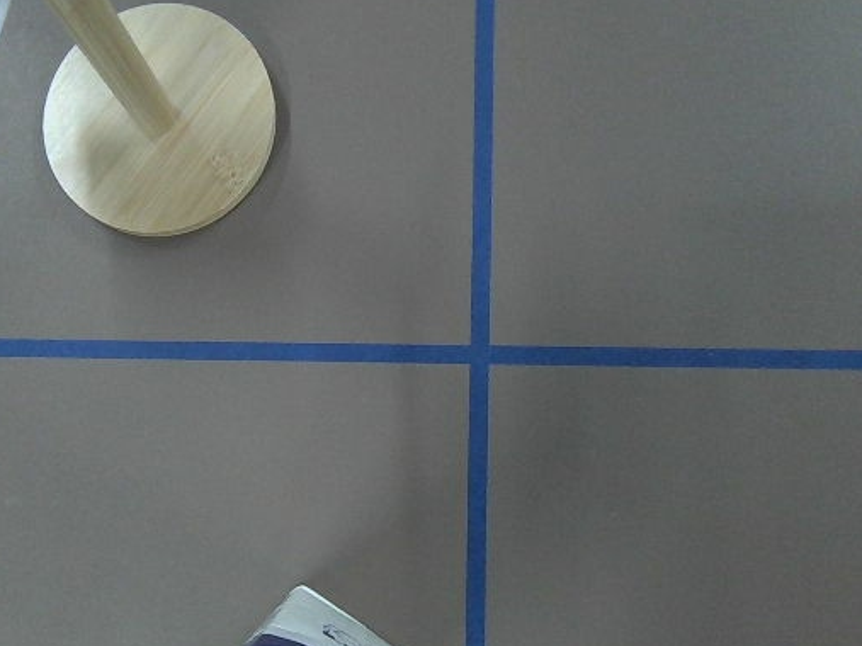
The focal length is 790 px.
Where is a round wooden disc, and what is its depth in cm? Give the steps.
Position in the image: (162, 186)
Opposite edges: (65, 191), (257, 53)
Size in pixels = sqrt((257 - 65)**2 + (191 - 53)**2) = 236 px
Real size ~ 12.7 cm
Distance = focal length * real size / size in pixels = 790 * 12.7 / 236 = 42.5 cm
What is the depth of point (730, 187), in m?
0.41
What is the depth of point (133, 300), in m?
0.43
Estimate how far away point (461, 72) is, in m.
0.43
